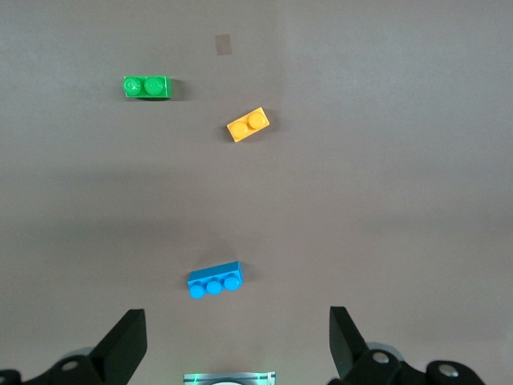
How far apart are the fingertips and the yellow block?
36.1 cm
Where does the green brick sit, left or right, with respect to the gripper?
left
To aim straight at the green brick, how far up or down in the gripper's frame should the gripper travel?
up 19.6 cm
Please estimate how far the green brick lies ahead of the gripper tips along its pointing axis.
31.2 cm
